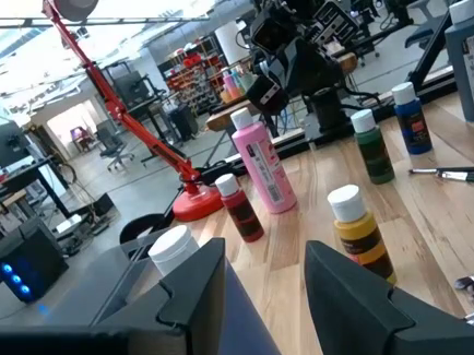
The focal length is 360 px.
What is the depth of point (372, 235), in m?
0.30
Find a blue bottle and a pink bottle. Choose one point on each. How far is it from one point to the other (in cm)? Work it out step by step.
Blue bottle: pixel (409, 108), depth ≈ 48.2 cm
Pink bottle: pixel (251, 137), depth ≈ 49.7 cm
Difference in the image plane ≈ 21.8 cm
Depth difference = 49.7 - 48.2 = 1.5 cm
Distance = √(difference in the image plane² + depth difference²) = √(21.8² + 1.5²) = 21.9 cm
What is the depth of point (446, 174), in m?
0.43
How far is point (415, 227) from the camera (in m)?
0.38
